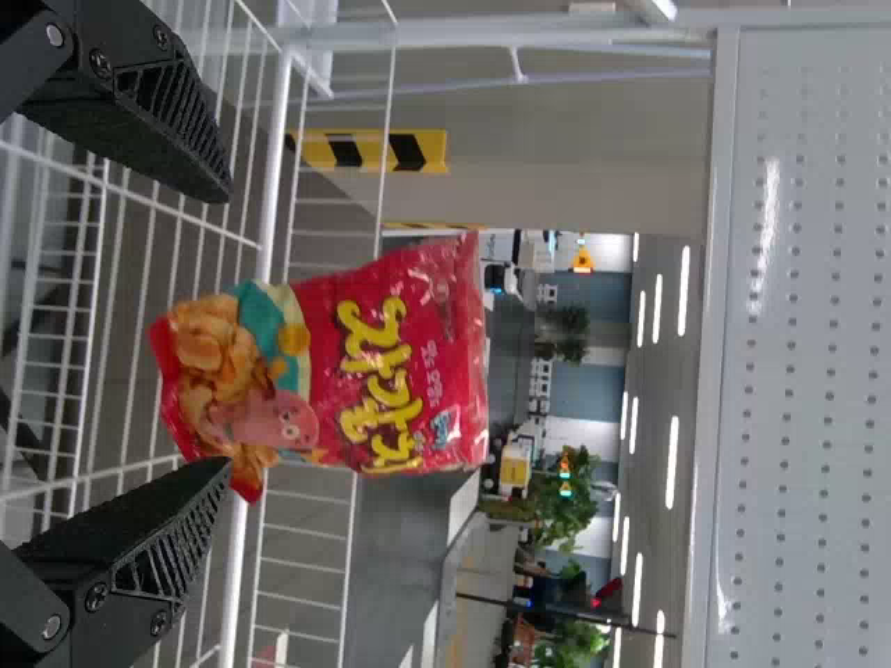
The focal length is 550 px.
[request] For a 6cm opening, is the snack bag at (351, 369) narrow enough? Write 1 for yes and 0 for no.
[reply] 0
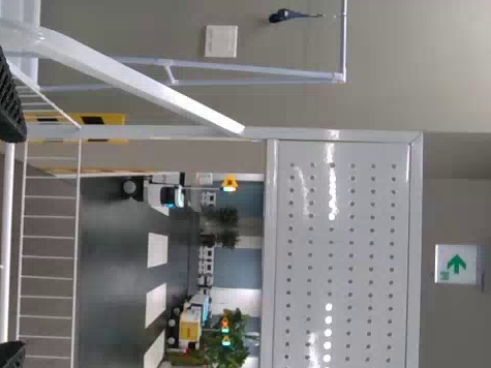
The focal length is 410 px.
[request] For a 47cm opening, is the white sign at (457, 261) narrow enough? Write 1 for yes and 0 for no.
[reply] 1
